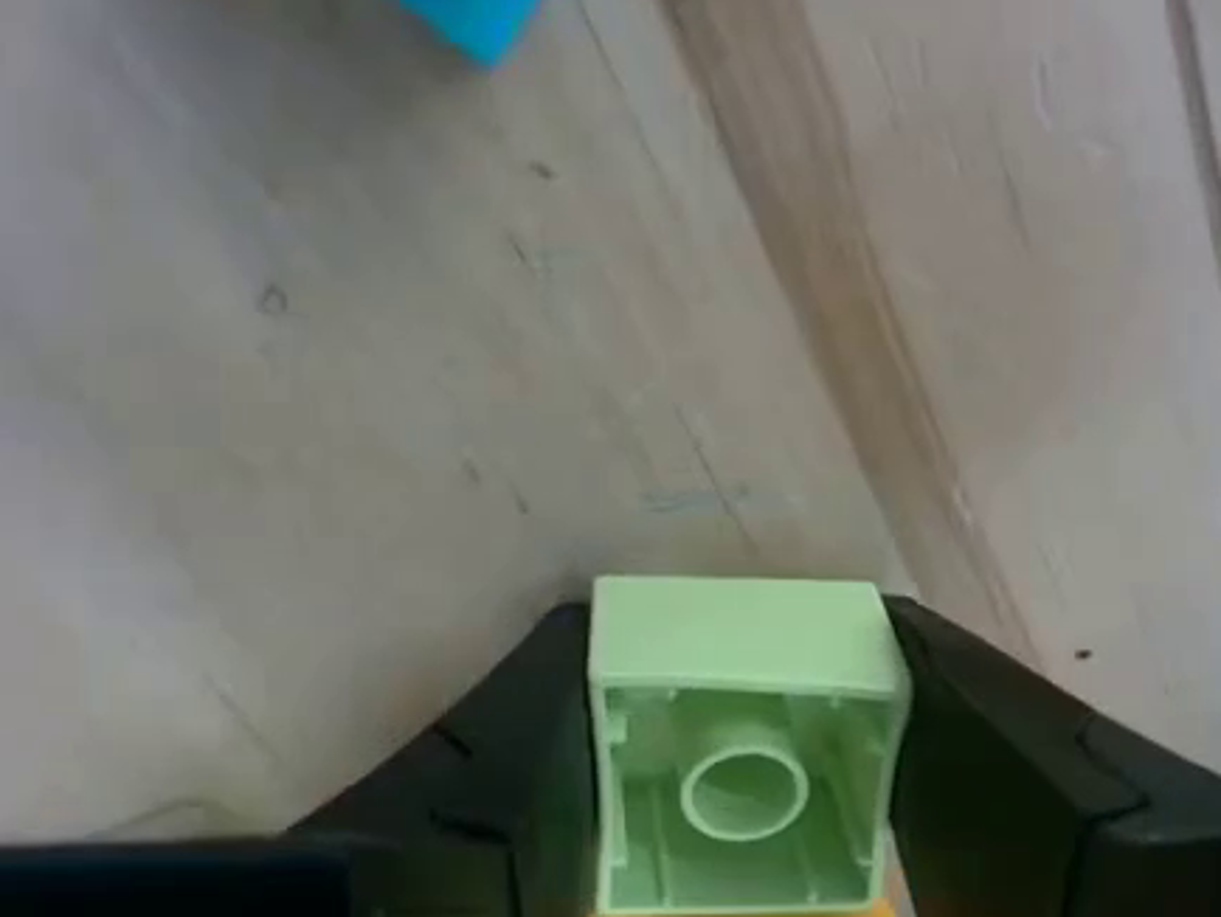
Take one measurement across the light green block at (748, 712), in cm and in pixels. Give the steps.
Real span ≈ 3.5 cm
Edge pixels: (748, 580), (748, 912)
Span in the image = 912 - 580 = 332 px
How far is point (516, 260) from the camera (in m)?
0.089
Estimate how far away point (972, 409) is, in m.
0.103
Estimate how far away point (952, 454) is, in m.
0.105
